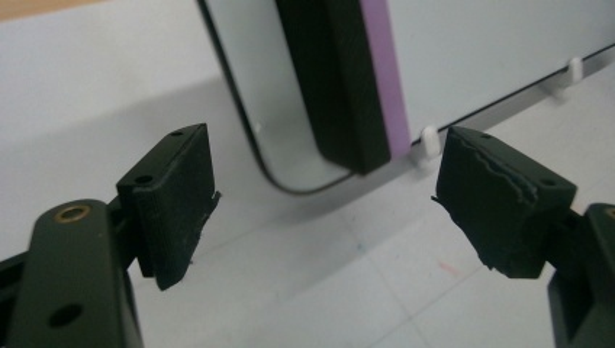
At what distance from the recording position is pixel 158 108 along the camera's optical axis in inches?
9.90

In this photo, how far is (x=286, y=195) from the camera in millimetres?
220

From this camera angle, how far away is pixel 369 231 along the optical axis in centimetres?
21.0

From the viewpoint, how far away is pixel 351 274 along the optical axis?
7.64 inches

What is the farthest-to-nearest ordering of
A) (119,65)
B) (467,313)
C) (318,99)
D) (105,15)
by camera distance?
1. (105,15)
2. (119,65)
3. (467,313)
4. (318,99)

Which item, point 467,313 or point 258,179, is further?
point 258,179

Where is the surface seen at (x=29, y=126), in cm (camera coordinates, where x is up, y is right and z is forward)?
(3.5, -20.7, 23.3)

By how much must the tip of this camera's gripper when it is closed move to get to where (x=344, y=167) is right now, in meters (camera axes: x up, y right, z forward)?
(-0.001, 0.014, 0.057)

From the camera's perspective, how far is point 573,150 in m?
0.26

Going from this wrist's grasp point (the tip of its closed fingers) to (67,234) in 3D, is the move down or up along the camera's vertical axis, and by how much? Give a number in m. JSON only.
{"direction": "down", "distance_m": 0.017}

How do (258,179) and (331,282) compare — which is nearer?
(331,282)

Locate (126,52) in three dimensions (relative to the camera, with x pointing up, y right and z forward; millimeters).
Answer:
(109, -163, 281)

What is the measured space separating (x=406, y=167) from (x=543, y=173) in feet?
0.53

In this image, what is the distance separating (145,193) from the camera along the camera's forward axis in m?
0.07

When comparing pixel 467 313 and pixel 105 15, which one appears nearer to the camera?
pixel 467 313

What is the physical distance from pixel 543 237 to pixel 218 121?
22.3cm

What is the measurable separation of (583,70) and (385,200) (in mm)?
274

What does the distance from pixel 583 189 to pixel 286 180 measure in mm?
233

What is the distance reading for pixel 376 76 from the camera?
140mm

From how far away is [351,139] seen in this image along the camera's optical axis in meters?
0.15

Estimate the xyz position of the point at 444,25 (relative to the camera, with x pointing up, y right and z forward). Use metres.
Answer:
(0.096, 0.088, 0.201)

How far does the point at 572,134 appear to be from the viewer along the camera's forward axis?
0.885ft

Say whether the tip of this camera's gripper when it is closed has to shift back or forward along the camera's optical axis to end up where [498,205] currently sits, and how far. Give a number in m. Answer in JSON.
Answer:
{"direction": "back", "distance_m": 0.025}

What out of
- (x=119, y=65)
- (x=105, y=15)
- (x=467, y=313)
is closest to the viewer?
(x=467, y=313)

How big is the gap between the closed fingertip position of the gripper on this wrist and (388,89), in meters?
0.06

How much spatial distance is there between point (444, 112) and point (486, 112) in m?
0.08

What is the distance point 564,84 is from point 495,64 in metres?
0.10
